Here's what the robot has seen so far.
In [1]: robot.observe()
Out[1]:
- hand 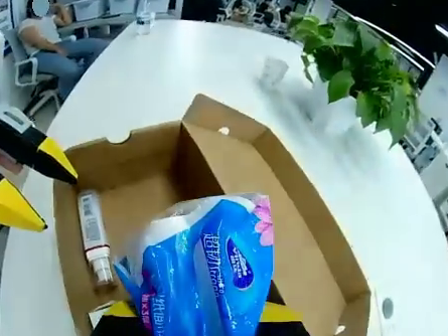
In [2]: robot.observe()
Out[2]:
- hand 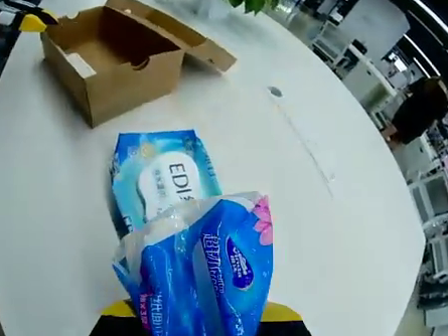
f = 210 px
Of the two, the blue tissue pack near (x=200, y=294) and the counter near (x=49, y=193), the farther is the counter.
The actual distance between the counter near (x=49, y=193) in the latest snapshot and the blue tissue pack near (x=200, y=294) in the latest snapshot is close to 23.7cm.
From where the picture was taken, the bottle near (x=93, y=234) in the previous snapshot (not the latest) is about 18.9cm away.
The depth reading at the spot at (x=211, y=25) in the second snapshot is 60.1cm.
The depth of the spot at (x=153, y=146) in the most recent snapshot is 23.5cm.
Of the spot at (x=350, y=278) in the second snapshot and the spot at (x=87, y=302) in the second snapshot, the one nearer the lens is the spot at (x=87, y=302) in the second snapshot.
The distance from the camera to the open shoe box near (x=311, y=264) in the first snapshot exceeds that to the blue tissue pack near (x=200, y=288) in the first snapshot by 14.5cm.
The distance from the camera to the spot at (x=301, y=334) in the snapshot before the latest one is 5.9cm.
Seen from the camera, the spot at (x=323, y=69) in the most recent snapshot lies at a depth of 80.4cm.
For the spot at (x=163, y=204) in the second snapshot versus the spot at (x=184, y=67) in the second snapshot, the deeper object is the spot at (x=184, y=67) in the second snapshot.
